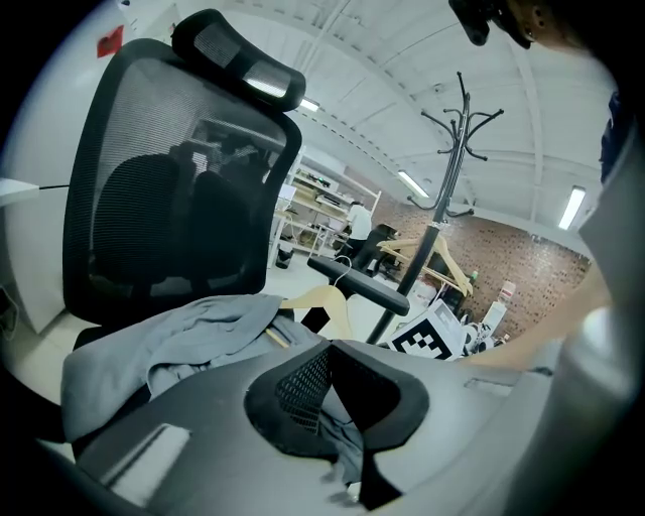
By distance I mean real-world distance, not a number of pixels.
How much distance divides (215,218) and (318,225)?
2656mm

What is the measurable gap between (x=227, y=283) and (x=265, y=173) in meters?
0.291

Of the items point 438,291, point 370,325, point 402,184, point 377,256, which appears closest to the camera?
point 370,325

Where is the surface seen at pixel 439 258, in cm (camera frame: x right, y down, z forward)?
(247.4, -4.1, 284.8)

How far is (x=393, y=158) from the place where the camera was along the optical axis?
293.6 centimetres

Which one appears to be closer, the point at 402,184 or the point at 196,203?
the point at 196,203

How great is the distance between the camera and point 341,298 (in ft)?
0.974

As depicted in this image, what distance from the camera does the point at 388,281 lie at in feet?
13.094

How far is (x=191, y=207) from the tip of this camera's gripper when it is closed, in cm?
32.6

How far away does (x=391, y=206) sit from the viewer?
4741 millimetres

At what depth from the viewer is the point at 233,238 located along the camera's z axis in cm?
31.7

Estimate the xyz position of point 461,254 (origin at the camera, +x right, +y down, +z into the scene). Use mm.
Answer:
(3090, -136, 2802)

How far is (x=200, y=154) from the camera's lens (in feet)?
0.691

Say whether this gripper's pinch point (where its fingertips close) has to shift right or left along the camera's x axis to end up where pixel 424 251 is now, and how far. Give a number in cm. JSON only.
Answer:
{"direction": "right", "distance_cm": 36.2}

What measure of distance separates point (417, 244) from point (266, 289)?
1.373 meters

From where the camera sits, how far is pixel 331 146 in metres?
2.963

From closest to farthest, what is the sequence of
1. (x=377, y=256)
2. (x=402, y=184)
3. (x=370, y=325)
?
(x=370, y=325) < (x=377, y=256) < (x=402, y=184)

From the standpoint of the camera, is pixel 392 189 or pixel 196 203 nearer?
pixel 196 203

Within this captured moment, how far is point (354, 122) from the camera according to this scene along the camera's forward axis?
2.263 m

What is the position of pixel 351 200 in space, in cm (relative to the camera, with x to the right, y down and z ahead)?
(53.1, -124.2, 298.4)

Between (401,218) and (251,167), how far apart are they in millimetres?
5004

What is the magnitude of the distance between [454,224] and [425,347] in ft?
14.155

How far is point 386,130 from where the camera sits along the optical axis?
84.15 inches

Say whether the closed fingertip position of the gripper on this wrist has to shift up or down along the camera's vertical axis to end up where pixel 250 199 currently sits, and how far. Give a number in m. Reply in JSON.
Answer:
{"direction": "up", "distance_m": 0.200}

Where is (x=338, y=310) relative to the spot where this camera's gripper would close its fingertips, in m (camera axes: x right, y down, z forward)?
(0.017, 0.045, 0.179)

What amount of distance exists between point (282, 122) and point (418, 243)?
2.042 feet

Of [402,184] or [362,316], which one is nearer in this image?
[362,316]
